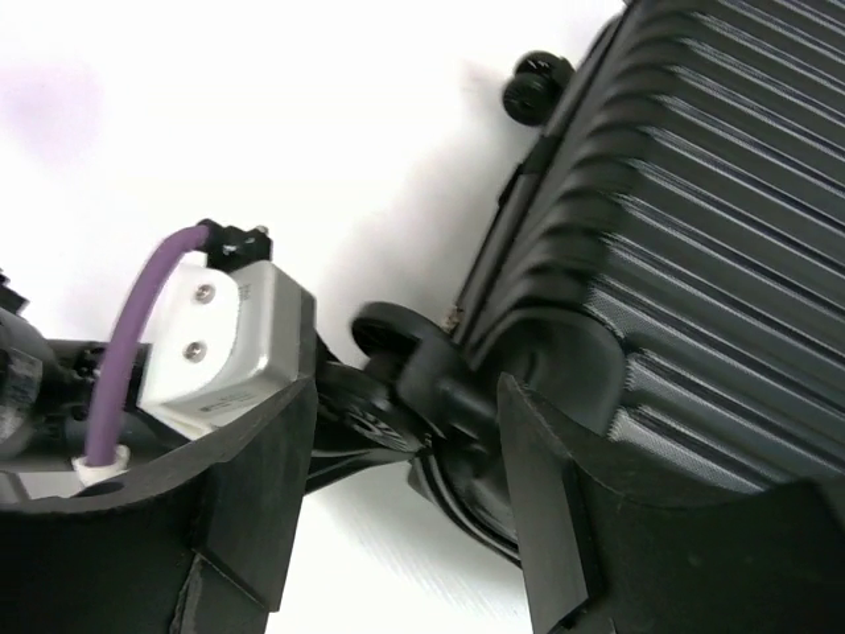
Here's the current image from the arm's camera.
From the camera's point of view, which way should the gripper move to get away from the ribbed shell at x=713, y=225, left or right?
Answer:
left
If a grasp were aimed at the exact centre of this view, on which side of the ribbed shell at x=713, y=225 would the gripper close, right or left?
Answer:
left
